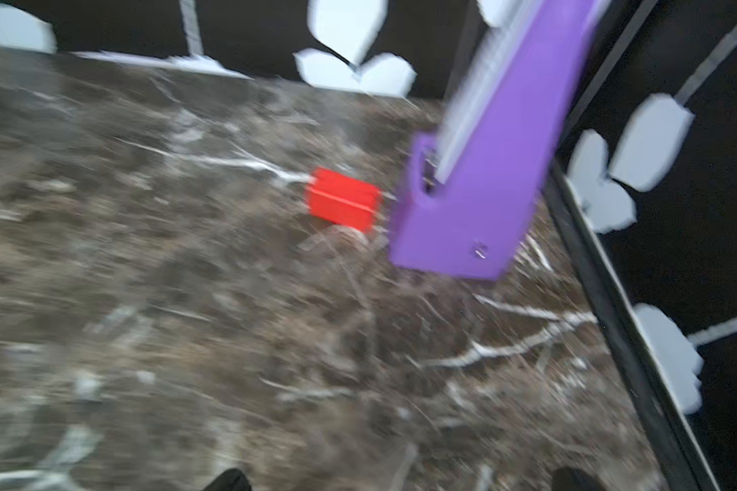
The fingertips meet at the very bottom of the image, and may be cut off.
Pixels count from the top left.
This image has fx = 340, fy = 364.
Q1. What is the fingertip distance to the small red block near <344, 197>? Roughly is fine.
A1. 23 cm

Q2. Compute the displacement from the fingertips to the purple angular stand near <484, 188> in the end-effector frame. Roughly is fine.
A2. Right: 6 cm; up: 4 cm; forward: 18 cm

